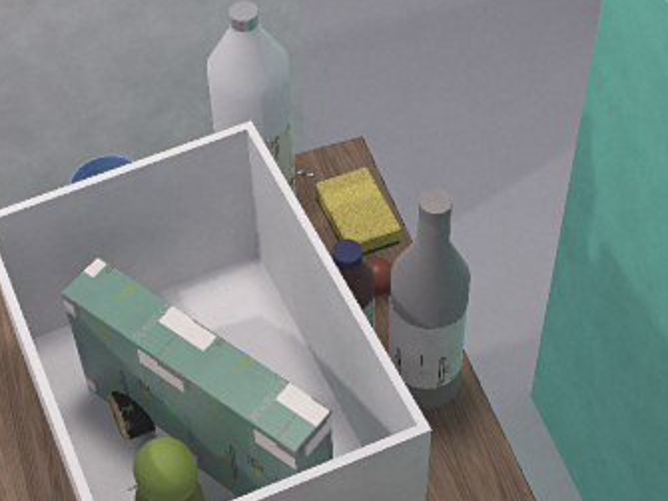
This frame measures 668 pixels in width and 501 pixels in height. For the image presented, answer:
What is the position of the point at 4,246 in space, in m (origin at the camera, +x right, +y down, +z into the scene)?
(-0.338, -0.003, 1.406)

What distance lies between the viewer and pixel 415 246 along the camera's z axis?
1.32 metres

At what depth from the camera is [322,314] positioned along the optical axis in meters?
1.42

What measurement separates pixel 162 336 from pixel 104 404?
203 mm

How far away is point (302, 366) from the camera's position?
4.981 ft

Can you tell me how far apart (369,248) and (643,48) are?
1.271 ft

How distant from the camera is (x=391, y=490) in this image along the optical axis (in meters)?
1.28

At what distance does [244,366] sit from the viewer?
130.5 cm

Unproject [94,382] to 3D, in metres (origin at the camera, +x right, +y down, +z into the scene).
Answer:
(-0.255, 0.141, 1.473)

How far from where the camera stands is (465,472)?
1445mm

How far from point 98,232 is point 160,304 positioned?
15.2 centimetres

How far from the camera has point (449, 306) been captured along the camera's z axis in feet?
4.41

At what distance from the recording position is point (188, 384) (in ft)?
4.28

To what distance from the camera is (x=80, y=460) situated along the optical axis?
1.45m

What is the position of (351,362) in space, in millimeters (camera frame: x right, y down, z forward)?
(17, 108, 1368)
